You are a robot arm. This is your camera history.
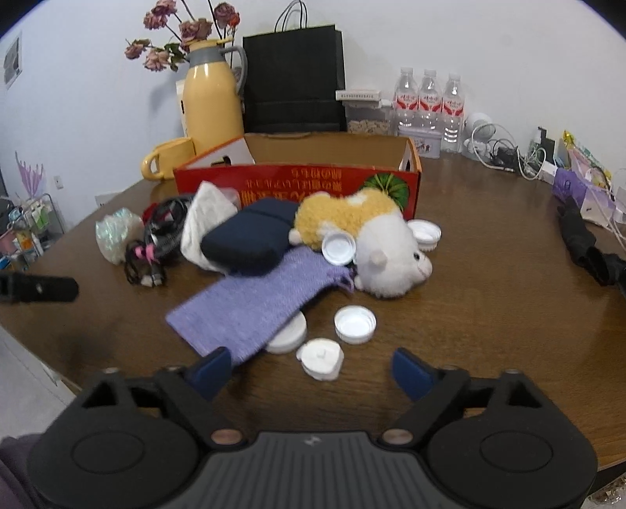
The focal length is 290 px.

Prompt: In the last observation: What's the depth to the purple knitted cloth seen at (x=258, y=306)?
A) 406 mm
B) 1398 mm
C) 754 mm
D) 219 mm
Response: D

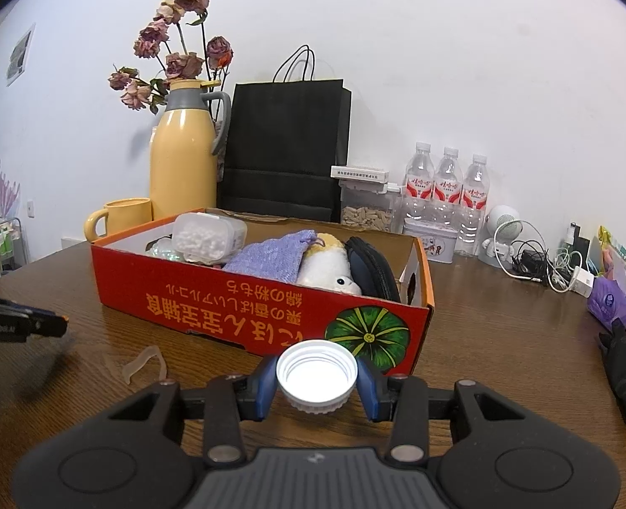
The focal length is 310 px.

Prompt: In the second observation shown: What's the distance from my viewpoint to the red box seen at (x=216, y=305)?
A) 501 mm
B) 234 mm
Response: B

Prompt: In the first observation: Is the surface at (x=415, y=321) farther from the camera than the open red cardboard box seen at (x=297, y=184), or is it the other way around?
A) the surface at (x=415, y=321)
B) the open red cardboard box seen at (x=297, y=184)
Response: B

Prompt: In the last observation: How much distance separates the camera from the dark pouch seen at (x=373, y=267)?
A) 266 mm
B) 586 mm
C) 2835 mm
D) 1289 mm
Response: A

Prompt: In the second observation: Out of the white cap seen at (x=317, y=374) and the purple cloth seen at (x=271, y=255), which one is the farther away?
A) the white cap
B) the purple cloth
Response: B

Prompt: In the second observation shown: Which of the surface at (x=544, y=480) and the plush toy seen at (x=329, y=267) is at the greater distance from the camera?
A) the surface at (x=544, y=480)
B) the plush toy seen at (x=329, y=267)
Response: B

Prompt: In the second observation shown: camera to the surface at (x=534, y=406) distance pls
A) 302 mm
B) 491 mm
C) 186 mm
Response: C

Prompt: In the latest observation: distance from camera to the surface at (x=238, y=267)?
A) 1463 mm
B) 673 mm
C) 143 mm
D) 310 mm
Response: D

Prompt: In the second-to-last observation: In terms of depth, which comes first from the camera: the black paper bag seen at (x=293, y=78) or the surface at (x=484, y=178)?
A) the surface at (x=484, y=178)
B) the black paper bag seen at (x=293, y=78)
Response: A

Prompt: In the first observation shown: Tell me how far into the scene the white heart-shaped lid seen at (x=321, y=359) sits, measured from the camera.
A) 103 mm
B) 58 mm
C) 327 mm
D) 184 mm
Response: D

